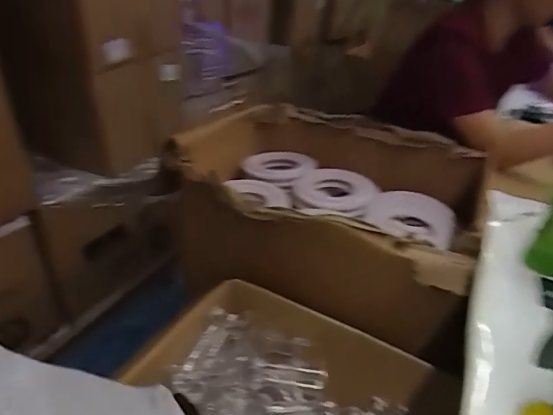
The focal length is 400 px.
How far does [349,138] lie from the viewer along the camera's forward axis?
102.2 centimetres

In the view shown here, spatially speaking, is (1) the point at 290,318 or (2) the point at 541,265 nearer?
(2) the point at 541,265

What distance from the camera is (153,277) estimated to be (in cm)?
148.5

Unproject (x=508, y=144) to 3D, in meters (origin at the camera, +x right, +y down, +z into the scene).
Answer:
(0.504, -0.137, 0.864)

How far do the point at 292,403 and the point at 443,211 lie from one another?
0.540 m

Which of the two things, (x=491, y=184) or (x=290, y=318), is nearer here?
(x=290, y=318)

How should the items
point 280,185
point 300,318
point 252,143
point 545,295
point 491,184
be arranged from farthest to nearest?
point 252,143, point 280,185, point 491,184, point 300,318, point 545,295

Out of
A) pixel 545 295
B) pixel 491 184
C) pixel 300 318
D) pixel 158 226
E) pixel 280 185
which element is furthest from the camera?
pixel 158 226

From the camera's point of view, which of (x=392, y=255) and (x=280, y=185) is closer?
(x=392, y=255)

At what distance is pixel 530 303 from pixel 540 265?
8.1 centimetres

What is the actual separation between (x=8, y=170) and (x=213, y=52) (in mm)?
927

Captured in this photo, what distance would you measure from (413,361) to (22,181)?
2.734ft

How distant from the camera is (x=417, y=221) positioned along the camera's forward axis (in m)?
0.899

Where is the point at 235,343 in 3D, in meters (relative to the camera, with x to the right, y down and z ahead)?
(-0.076, 0.251, 0.744)

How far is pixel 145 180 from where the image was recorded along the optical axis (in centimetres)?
127.4

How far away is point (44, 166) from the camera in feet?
4.108

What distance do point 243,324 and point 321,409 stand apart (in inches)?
7.95

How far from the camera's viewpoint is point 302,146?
1152 mm

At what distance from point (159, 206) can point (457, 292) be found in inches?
39.10

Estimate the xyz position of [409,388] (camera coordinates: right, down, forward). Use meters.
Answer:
(0.224, 0.305, 0.673)

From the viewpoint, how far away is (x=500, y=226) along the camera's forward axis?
2.510 ft

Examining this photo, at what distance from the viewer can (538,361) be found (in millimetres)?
394

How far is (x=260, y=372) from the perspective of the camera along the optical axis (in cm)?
71.7
